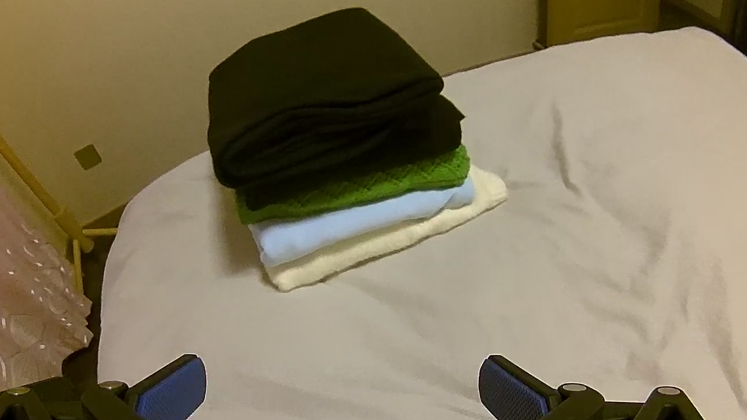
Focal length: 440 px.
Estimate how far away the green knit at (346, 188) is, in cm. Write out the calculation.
Physical size: about 28.2 cm
Edge pixels: (238, 211), (469, 163)
Size in the image = sqrt((469 - 238)^2 + (211 - 163)^2) = 236 px
Distance = focal length * physical size / size in the image = 440 * 28.2 / 236 = 52.6 cm
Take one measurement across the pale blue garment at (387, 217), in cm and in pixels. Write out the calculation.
Physical size: about 27.6 cm
Edge pixels: (258, 246), (473, 198)
Size in the image = sqrt((473 - 258)^2 + (246 - 198)^2) = 220 px
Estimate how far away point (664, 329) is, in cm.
40.7
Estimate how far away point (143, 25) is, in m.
1.15
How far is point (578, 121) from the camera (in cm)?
59.4
